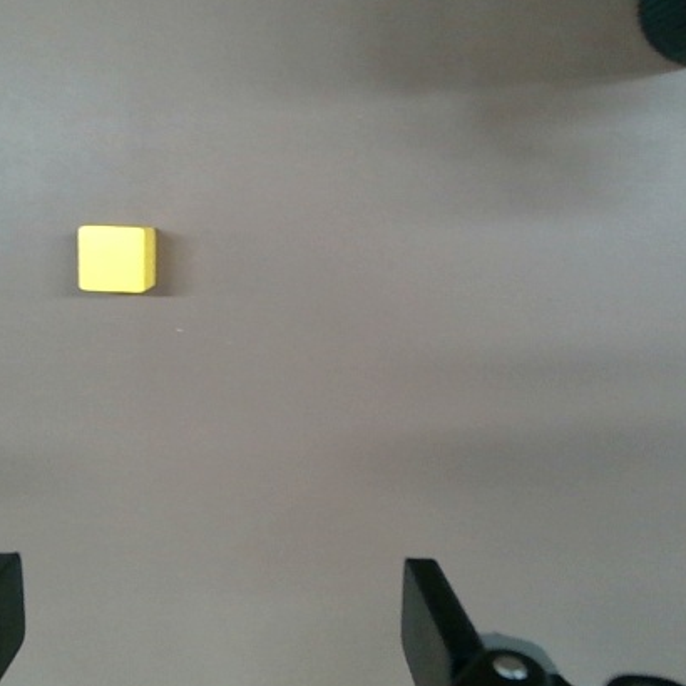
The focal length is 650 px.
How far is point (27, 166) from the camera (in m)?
0.527
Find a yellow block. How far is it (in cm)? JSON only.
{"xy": [117, 253], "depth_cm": 48.9}
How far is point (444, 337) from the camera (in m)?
0.548
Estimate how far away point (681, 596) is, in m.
0.587
